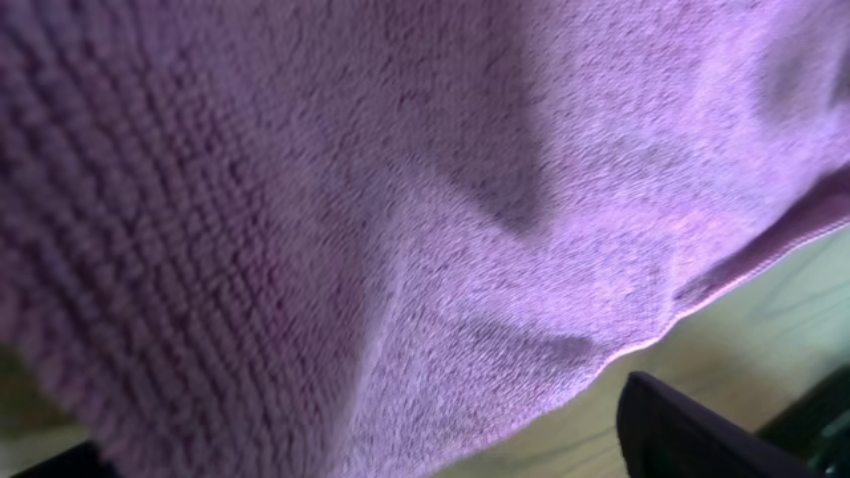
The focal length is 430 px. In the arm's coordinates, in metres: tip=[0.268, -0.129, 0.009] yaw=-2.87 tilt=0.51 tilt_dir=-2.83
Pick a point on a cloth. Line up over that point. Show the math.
Cloth: pixel (369, 206)
Spot straight below the gripper: (383, 338)
Offset right in the image ≈ -0.002 m
Offset up in the image ≈ 0.037 m
Image right, in the arm's axes = (cos(yaw), sin(yaw)) = (cos(-2.87), sin(-2.87)) = (-0.963, -0.268)
Image up, in the arm's axes = (-sin(yaw), cos(yaw)) = (0.268, -0.963)
Move = offset right × image right + offset up × image up = -0.002 × (-0.963, -0.268) + 0.037 × (0.268, -0.963) = (0.012, -0.035) m
Target = tip + move = (0.268, -0.129) + (0.012, -0.035) = (0.280, -0.164) m
Distance to move = √(0.012² + (-0.035)²) = 0.037 m
Lined up already (within 0.02 m)? 0.037 ≥ 0.02, so no
